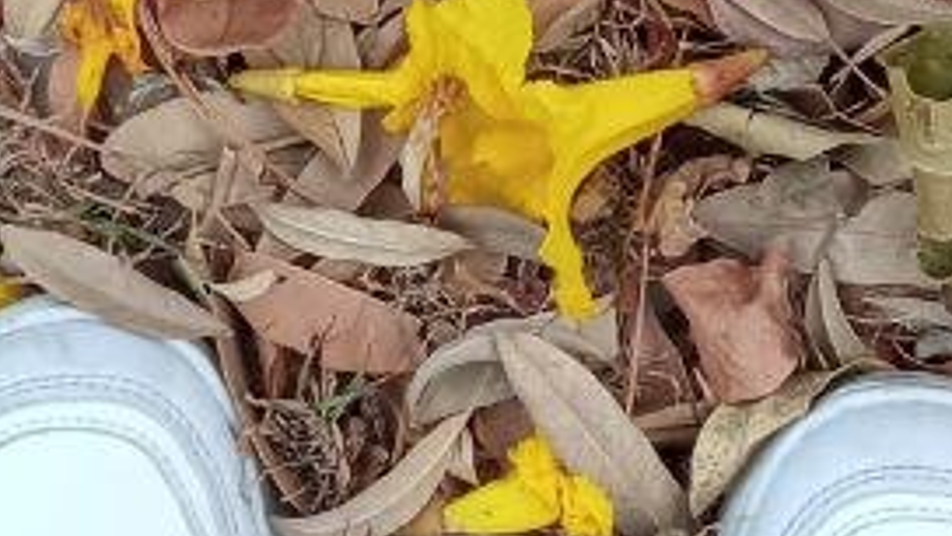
i need the depth for the yellow flower @ (x=505, y=110) -> Along the camera's viewing axis, the yellow flower @ (x=505, y=110) is 55.2 cm out.
Report the depth value at the surface at (x=915, y=474). -> From the lens, the surface at (x=915, y=474) is about 56.0 cm away.
Estimate depth: the surface at (x=355, y=348). -> The z-distance from the camera to the surface at (x=355, y=348) is 56.9 cm.
how far is it the yellow flower @ (x=505, y=110) to the surface at (x=915, y=474) -> The distance from the yellow flower @ (x=505, y=110) to the surface at (x=915, y=474) is 10.0 cm.
Please tell me the depth of the surface at (x=29, y=33) as seen from the camera. -> The camera depth at the surface at (x=29, y=33) is 56.4 cm.
